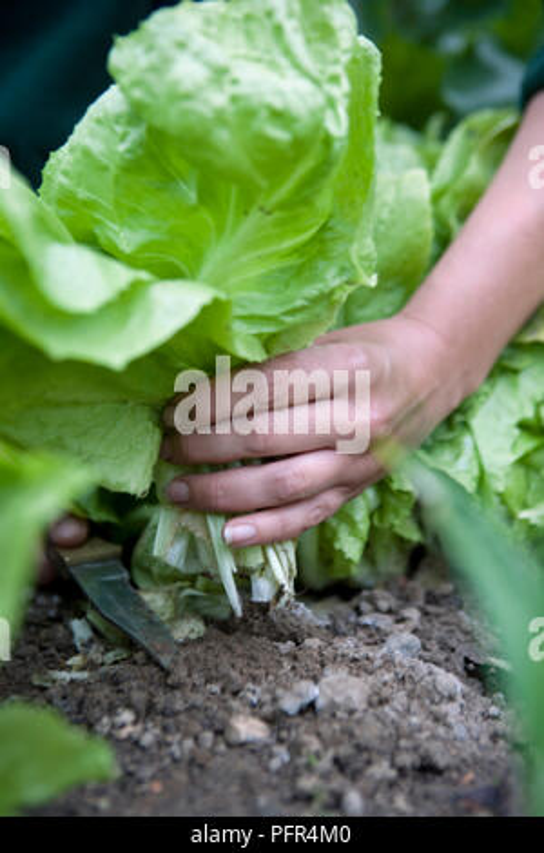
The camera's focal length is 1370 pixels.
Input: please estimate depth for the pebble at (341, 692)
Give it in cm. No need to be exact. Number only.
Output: 63
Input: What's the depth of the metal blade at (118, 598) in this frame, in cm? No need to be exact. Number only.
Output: 70
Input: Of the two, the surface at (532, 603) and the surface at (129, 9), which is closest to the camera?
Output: surface at (532, 603)
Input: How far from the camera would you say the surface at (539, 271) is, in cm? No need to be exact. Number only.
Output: 81
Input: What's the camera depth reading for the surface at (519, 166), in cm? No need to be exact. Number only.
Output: 82
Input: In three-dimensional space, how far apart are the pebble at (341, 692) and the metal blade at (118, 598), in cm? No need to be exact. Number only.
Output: 14
